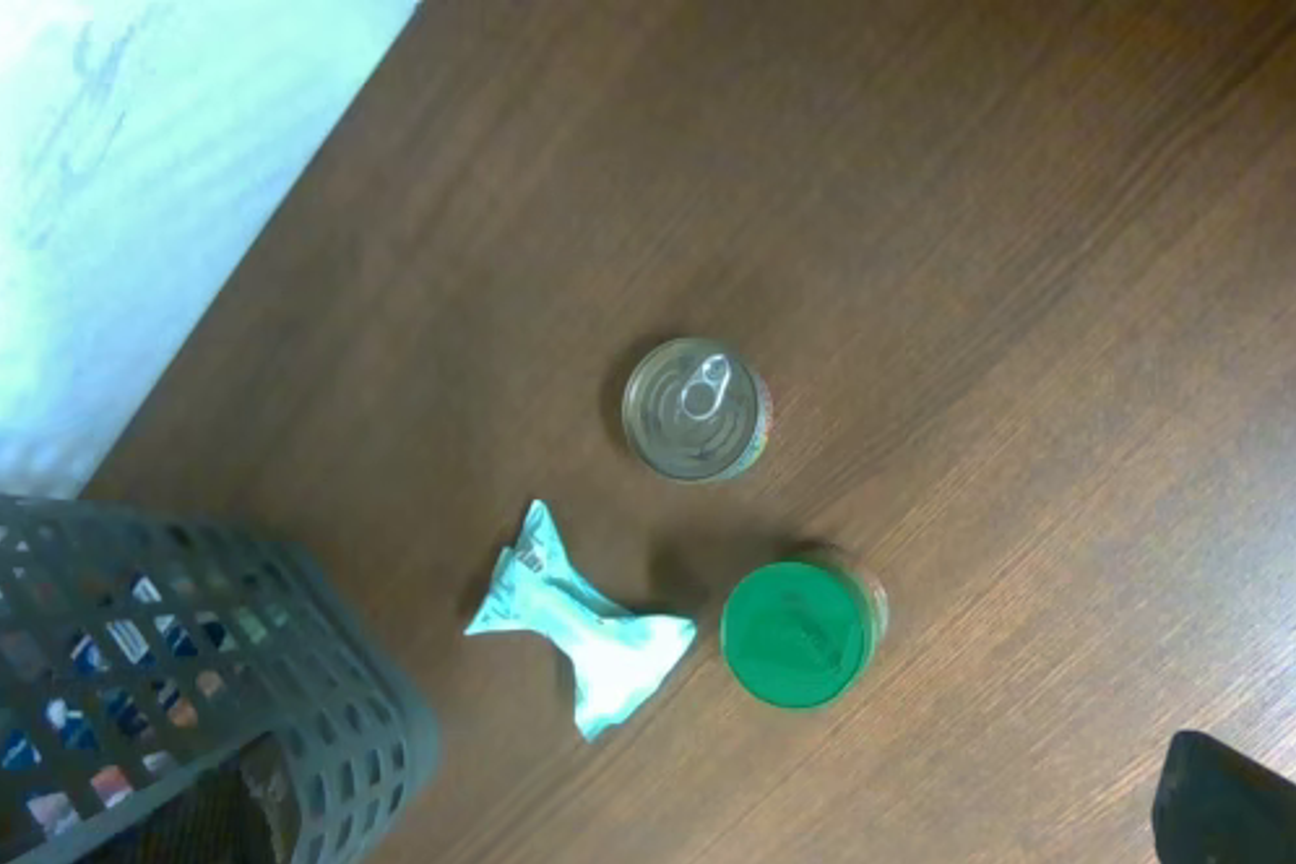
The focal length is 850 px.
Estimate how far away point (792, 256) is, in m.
0.461
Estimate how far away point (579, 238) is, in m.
0.499
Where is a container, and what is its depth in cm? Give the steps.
Position in the image: (696, 394)
Edges: (623, 409), (771, 409)
Apparent size = 771 - 623 = 148 px
Physical size: about 8.0 cm
Depth = focal length * physical size / apparent size = 850 * 8.0 / 148 = 45.9 cm
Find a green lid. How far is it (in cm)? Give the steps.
Position in the image: (795, 615)
Edges: (722, 634), (873, 634)
Apparent size = 873 - 722 = 151 px
Physical size: about 6.7 cm
Depth = focal length * physical size / apparent size = 850 * 6.7 / 151 = 37.7 cm
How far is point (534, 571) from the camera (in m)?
0.462
